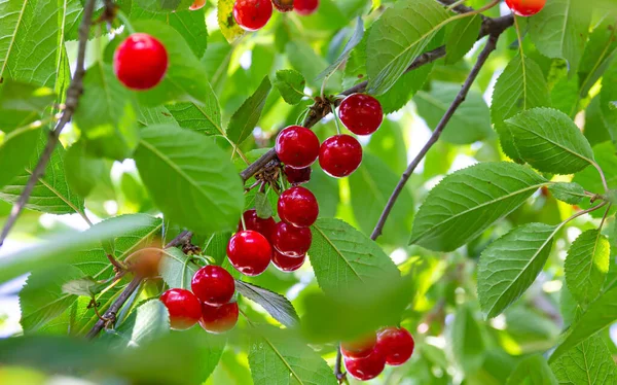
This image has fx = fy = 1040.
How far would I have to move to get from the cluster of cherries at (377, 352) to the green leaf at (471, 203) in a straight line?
90 mm

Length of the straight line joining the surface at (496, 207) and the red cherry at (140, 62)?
197 mm

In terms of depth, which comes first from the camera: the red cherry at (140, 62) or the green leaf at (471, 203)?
The red cherry

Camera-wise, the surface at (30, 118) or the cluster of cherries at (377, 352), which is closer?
The surface at (30, 118)

